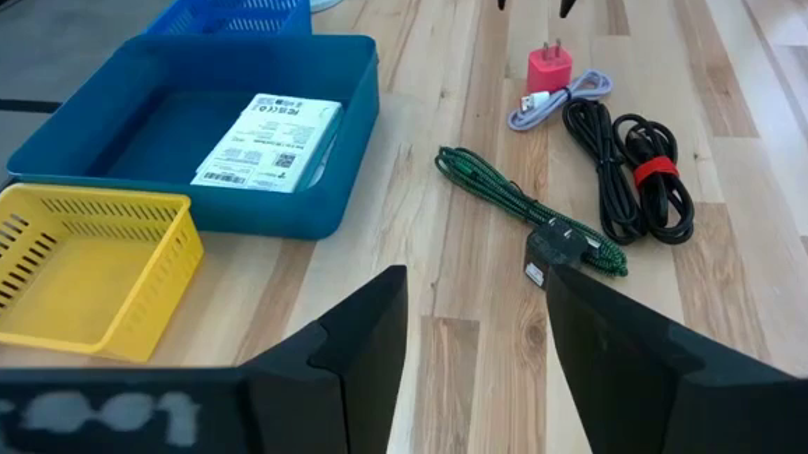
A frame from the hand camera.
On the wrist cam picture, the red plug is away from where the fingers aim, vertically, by 0.043 metres up.
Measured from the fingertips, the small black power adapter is 0.190 metres away.
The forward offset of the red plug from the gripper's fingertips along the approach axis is 0.336 metres.
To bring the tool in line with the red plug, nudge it right.
